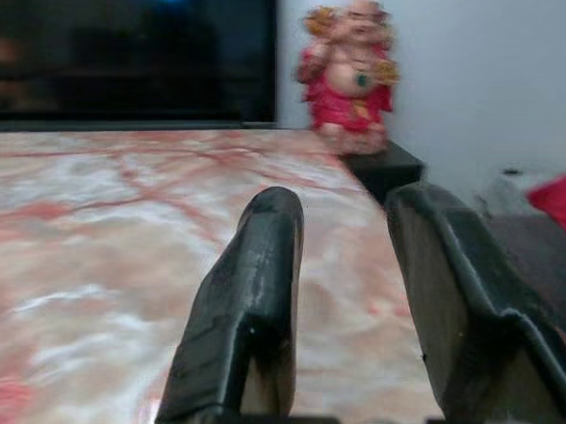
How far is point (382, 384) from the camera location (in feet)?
0.848

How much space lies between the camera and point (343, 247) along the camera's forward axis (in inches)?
16.50

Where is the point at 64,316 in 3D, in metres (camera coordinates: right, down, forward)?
(-0.171, 0.083, 0.311)

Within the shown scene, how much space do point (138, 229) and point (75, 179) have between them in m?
0.202

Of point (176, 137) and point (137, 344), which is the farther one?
point (176, 137)

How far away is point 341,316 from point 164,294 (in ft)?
0.498

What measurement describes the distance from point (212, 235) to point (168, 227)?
5.4cm

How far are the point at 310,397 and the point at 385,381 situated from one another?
5.3 centimetres

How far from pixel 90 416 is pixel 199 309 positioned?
0.737ft

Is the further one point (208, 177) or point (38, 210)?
point (208, 177)

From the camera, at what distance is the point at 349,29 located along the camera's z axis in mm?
1181

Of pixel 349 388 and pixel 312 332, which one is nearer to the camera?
pixel 349 388

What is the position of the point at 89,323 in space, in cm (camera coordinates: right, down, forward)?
(-14.9, 8.6, 30.6)

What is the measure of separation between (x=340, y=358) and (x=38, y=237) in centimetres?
34.0

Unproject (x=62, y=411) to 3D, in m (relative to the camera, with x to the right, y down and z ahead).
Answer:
(-0.133, 0.120, 0.240)

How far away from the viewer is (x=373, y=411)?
0.238 meters

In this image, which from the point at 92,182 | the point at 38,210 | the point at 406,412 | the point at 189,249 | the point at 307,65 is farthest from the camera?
the point at 307,65

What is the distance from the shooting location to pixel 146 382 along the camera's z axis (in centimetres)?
25.9

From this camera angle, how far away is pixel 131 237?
423 mm

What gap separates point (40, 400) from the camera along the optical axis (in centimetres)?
24.7

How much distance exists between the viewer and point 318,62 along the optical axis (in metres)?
1.181

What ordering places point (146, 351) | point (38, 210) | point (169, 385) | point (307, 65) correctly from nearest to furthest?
point (169, 385) → point (146, 351) → point (38, 210) → point (307, 65)

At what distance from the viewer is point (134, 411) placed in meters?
0.240
